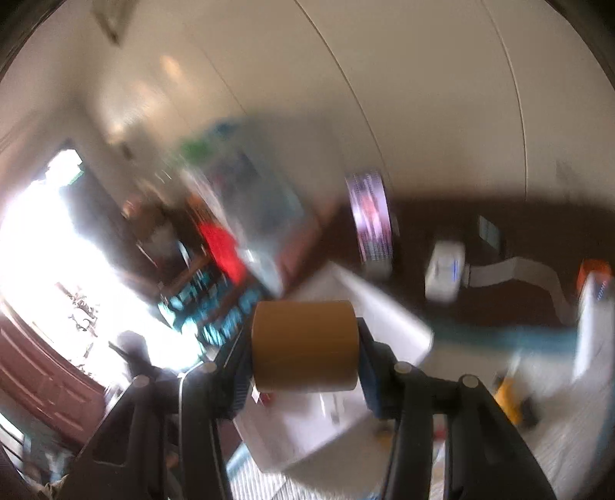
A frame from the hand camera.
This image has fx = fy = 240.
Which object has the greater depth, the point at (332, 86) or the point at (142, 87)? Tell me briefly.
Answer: The farther one is the point at (142, 87).
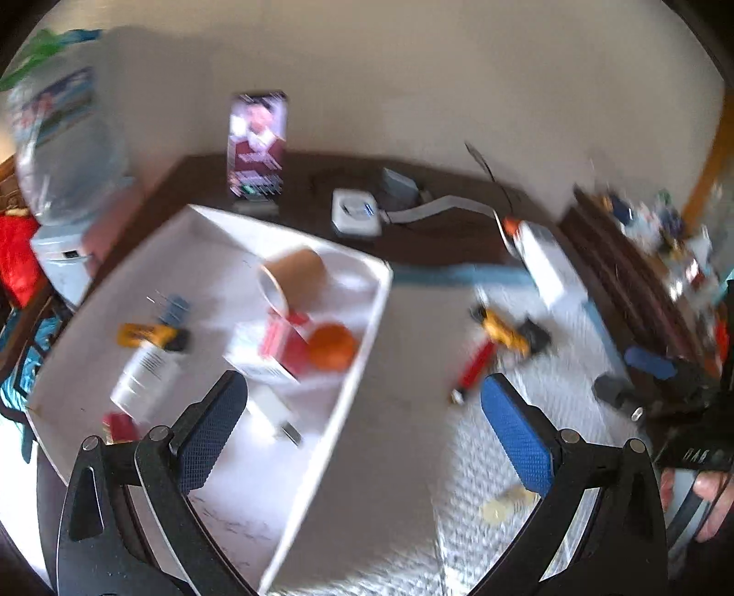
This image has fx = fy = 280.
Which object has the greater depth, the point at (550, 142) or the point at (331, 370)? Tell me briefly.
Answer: The farther one is the point at (550, 142).
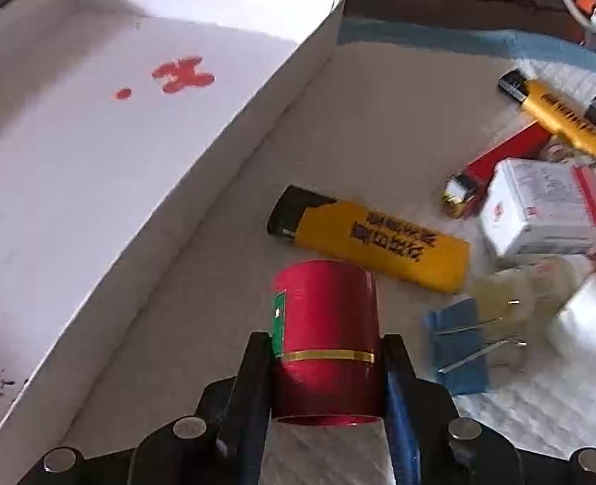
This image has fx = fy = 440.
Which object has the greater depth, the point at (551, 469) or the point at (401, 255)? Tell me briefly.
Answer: The farther one is the point at (401, 255).
